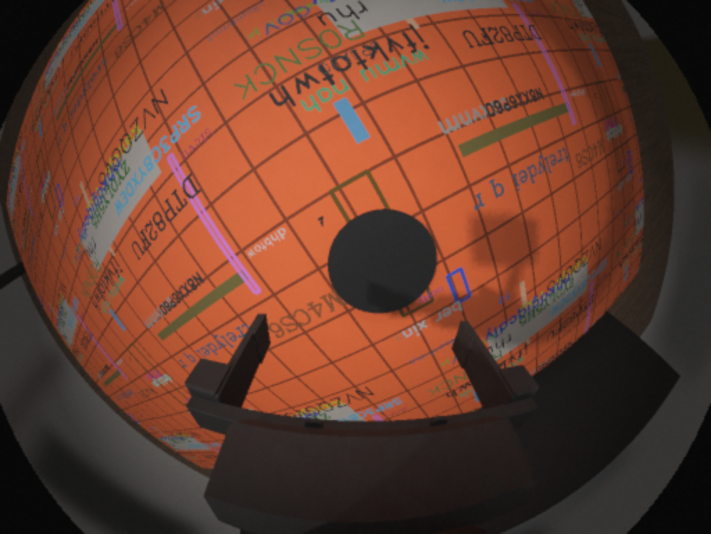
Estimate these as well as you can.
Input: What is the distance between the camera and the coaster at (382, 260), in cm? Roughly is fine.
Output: 19 centimeters.
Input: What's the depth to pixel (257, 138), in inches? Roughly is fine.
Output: 6 inches.
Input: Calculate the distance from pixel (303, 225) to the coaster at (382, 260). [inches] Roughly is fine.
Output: 3 inches.
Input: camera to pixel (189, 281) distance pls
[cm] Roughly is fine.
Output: 19 centimeters.
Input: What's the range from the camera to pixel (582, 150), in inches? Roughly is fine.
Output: 6 inches.
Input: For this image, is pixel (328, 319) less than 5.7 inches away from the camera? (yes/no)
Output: No.
